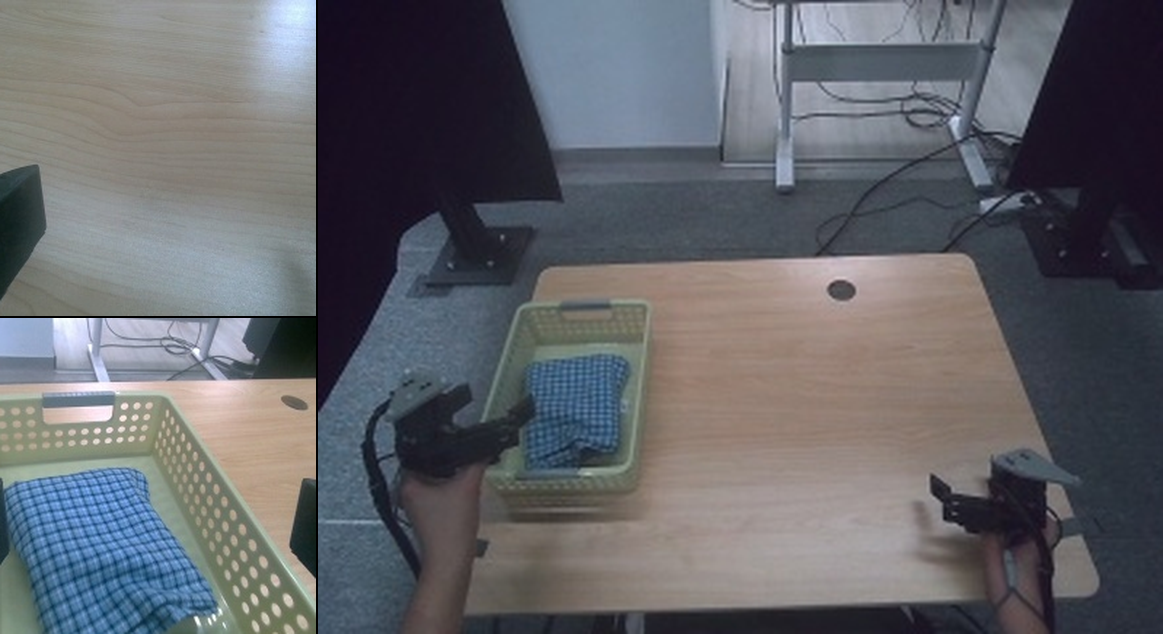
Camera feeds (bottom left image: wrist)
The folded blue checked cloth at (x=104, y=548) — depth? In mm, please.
Approx. 247 mm
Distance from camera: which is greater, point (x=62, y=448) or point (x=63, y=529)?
Point (x=62, y=448)
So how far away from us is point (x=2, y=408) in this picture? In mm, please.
Approx. 307 mm
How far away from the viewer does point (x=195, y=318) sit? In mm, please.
Approx. 2047 mm
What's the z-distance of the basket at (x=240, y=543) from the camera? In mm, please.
Approx. 270 mm
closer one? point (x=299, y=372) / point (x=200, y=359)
Point (x=299, y=372)
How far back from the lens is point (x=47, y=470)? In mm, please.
Approx. 357 mm
